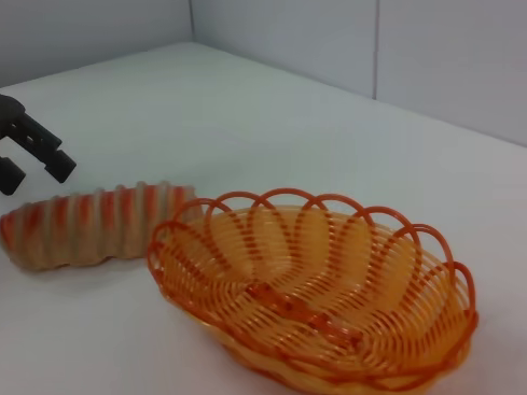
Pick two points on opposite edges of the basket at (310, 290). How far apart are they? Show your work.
Actual span ≈ 17.8 cm
Edges: (151, 245), (471, 334)
Span in the image = sqrt((471 - 151)^2 + (334 - 245)^2) = 332 px
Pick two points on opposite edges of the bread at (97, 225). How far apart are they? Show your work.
Actual span ≈ 5.1 cm
Edges: (92, 193), (104, 261)
Span in the image = sqrt((104 - 92)^2 + (261 - 193)^2) = 69 px
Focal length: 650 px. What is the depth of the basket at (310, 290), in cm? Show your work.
Distance from the camera = focal length * actual span / span in the image = 650 * 17.8 / 332 = 34.8 cm
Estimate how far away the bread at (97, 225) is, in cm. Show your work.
Distance from the camera = focal length * actual span / span in the image = 650 * 5.1 / 69 = 48.0 cm
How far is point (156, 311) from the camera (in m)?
0.404
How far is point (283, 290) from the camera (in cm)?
38.4
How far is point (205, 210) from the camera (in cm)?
49.4
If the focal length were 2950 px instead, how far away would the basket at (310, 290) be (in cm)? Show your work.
Distance from the camera = focal length * actual span / span in the image = 2950 * 17.8 / 332 = 158.2 cm
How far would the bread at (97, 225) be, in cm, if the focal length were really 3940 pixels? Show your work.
Distance from the camera = focal length * actual span / span in the image = 3940 * 5.1 / 69 = 291.2 cm
